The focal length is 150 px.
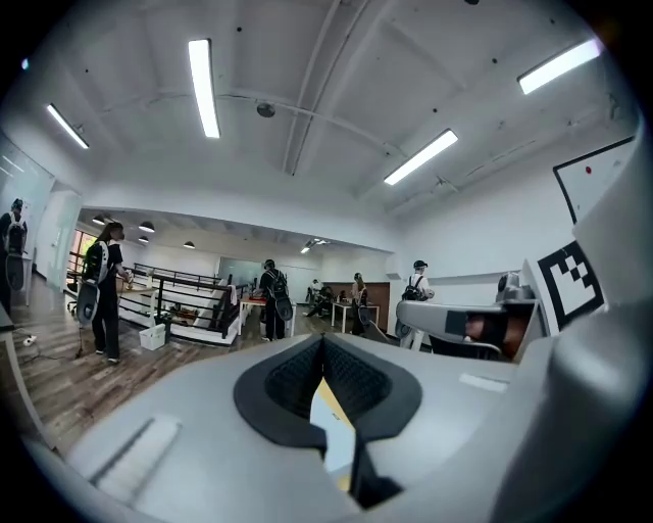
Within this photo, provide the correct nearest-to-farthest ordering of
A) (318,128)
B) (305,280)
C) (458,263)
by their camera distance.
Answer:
(318,128) → (458,263) → (305,280)

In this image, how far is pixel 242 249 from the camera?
5.95 m

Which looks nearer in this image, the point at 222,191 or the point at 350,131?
the point at 350,131

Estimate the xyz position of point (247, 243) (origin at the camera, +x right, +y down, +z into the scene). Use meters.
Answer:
(-3.163, -0.661, 6.026)

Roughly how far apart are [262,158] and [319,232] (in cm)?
197.1

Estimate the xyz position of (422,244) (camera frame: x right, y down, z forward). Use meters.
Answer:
(2.281, -0.339, 3.158)

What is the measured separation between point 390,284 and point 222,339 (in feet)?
12.88

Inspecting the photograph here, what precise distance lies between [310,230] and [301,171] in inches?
49.43

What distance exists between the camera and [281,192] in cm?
289.0

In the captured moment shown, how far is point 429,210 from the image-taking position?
120.15 inches

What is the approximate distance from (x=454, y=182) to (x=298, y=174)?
322.5cm

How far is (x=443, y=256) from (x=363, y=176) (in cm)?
235.9

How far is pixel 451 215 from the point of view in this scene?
2551 mm

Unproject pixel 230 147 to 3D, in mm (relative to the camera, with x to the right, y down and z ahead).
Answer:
(-1855, -2232, 2388)

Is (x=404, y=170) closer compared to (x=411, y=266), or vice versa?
(x=404, y=170)

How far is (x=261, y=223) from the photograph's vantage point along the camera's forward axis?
8.800 feet

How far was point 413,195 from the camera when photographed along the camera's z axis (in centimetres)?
304.6

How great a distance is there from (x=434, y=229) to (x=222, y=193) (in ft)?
14.40

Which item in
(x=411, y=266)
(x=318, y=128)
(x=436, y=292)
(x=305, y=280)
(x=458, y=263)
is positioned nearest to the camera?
(x=318, y=128)

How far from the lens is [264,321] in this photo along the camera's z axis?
315.1 centimetres

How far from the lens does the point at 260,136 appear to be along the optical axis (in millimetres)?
2203

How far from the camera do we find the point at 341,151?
2.43 meters
